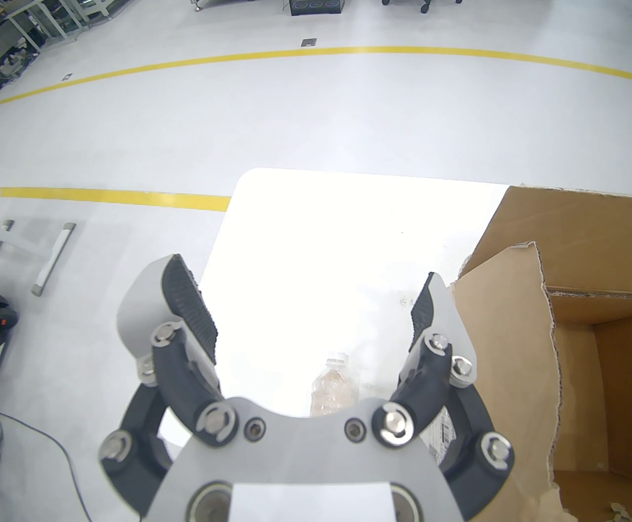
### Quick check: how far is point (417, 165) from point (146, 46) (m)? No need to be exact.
2.9

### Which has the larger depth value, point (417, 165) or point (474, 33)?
point (474, 33)

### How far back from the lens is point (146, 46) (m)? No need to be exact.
2.2

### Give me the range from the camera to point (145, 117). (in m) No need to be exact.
1.7

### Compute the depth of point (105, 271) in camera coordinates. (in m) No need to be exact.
1.3

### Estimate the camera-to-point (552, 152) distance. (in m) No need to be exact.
1.2

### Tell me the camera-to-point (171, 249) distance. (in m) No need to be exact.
1.3

